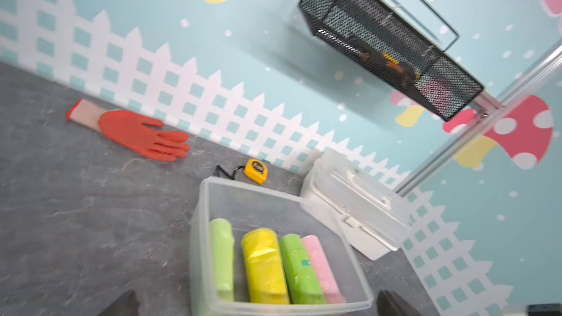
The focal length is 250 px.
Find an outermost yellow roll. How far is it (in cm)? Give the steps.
Location: (265, 278)
Edge pixels: (246, 271), (282, 264)
Apparent size = sqrt((282 - 246)^2 + (271 - 264)^2) = 37 px
Actual size ≈ 5.9 cm
Distance = focal length * actual size / apparent size = 250 * 5.9 / 37 = 39.9 cm
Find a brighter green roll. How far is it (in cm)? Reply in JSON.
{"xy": [301, 280], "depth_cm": 42.1}
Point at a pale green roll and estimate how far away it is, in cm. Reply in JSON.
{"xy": [221, 228], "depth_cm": 39.9}
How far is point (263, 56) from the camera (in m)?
0.570
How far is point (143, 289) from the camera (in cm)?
32.9
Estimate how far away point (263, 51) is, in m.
0.562
